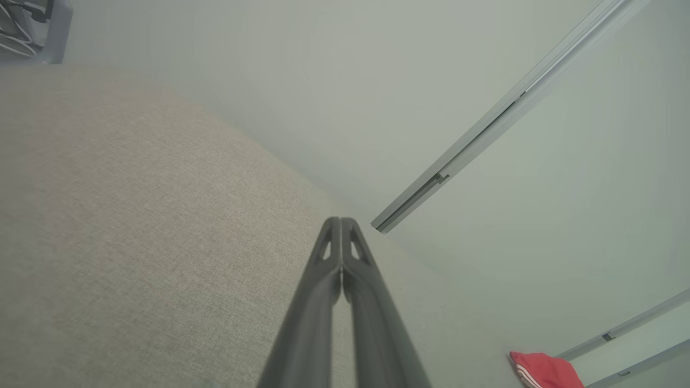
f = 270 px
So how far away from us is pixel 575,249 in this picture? 79.1 centimetres
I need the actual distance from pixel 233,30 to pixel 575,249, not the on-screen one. 112.9 centimetres
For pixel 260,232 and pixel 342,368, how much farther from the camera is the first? 5.7 centimetres
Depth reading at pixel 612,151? 64.4 centimetres
